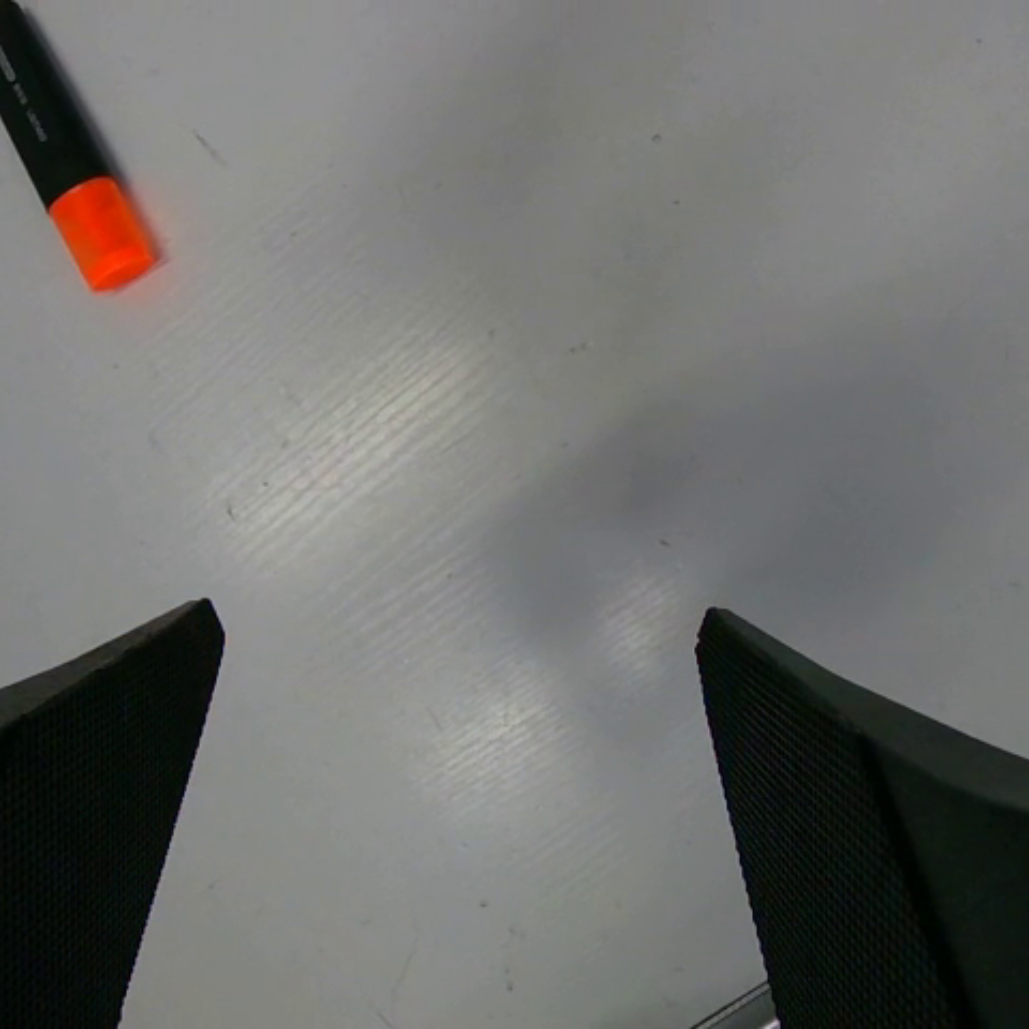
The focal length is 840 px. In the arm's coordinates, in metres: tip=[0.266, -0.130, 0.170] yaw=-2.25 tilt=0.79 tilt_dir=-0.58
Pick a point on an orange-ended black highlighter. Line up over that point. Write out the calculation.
Orange-ended black highlighter: pixel (84, 198)
Spot straight below the gripper: (517, 525)
Gap right in the picture ≈ -0.153 m
Gap up in the picture ≈ 0.115 m
Picture right, in the arm's axes = (cos(yaw), sin(yaw)) = (cos(-2.25), sin(-2.25)) = (-0.628, -0.778)
Picture up, in the arm's axes = (-sin(yaw), cos(yaw)) = (0.778, -0.628)
Move = gap right · picture right + gap up · picture up = -0.153 · (-0.628, -0.778) + 0.115 · (0.778, -0.628) = (0.186, 0.047) m
Goal = tip + move = (0.266, -0.130) + (0.186, 0.047) = (0.452, -0.083) m
Distance to move = √(0.186² + 0.047²) = 0.192 m
Lined up before moving (within 0.02 m)? 0.192 ≥ 0.02, so no
